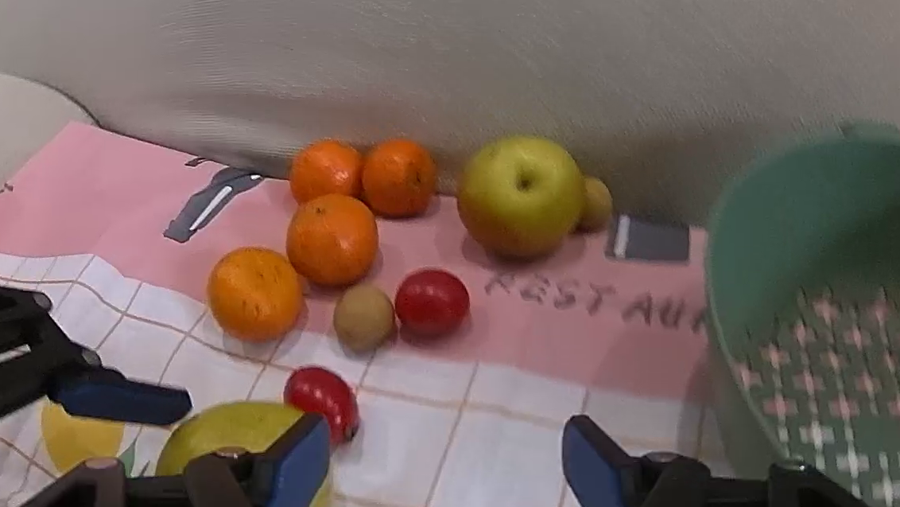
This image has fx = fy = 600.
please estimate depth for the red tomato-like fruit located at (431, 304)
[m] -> 0.256 meters
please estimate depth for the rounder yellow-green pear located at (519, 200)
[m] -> 0.268 meters
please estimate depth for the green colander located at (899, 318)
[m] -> 0.220 meters
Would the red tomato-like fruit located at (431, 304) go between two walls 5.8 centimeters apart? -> yes
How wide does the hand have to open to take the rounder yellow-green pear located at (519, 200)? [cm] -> 6.0 centimeters
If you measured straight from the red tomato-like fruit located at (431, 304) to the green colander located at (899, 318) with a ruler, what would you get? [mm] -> 219 millimeters
